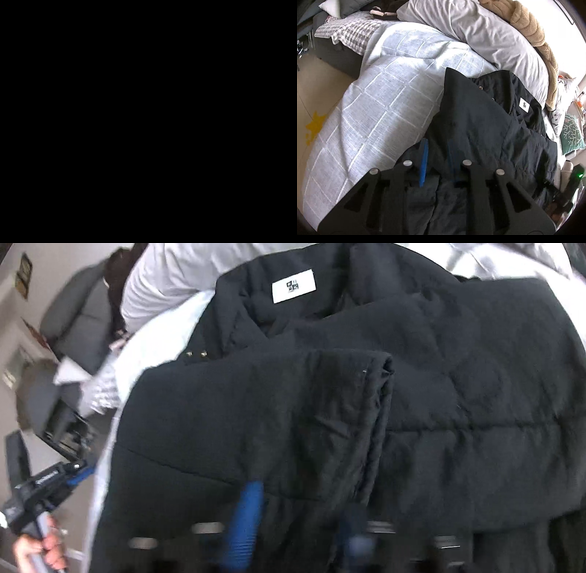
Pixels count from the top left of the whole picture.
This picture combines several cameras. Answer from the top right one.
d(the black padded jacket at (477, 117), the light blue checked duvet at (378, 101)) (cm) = 18
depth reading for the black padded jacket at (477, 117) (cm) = 18
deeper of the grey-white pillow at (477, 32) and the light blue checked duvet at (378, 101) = grey-white pillow
